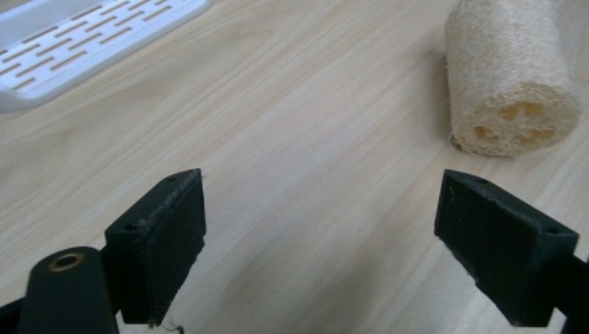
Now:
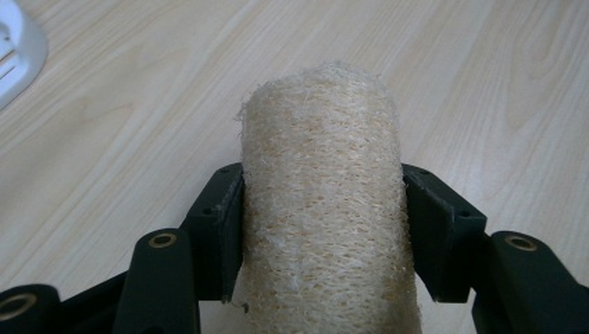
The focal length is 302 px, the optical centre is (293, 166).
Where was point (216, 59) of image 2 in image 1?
[334, 12]
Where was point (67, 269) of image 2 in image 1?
[219, 116]
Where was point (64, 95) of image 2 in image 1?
[225, 20]
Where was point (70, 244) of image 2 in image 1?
[222, 103]
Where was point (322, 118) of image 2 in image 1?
out of view
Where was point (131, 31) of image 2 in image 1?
out of view
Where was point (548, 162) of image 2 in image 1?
out of view
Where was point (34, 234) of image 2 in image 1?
[198, 93]
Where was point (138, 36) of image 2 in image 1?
out of view
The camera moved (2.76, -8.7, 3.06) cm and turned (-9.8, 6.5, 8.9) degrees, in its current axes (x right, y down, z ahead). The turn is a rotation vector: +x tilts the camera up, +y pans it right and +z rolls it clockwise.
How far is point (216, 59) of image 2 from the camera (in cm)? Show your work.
In image 1: (334, 12)
Lens distortion: small
Without the rotation = (334, 12) rotated by (9.8, -6.5, -8.9) degrees = (271, -61)
Parallax in y = -61 - 59 = -120 px
Pixels from centre = -61 - 166 = -227 px
Depth = (focal length * move down - pixels from centre * move ahead) / parallax = (302 * (-8.7) - (-227) * 3.06) / (-120) = (-2627.4 - (-694.62)) / (-120) = -1932.78 / (-120) = 16.1 cm
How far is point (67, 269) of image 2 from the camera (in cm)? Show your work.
In image 1: (219, 116)
Lens distortion: small
Without the rotation = (219, 116) rotated by (9.8, -6.5, -8.9) degrees = (166, 74)
Parallax in y = 74 - 269 = -195 px
Pixels from centre = 74 - 166 = -92 px
Depth = (focal length * move down - pixels from centre * move ahead) / parallax = (302 * (-8.7) - (-92) * 3.06) / (-195) = (-2627.4 - (-281.52)) / (-195) = -2345.88 / (-195) = 12.0 cm
